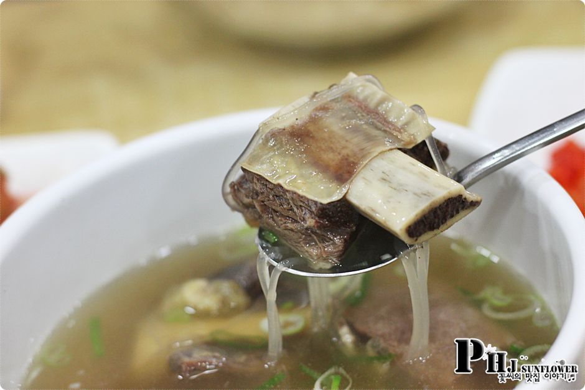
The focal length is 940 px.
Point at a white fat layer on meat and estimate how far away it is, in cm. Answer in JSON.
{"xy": [341, 139], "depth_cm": 25.7}
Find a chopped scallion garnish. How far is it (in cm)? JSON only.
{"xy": [96, 337], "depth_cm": 30.1}
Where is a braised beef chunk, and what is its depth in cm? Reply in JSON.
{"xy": [307, 213], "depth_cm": 25.0}
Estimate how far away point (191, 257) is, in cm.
32.7
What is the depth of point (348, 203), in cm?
24.8
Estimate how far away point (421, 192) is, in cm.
24.0
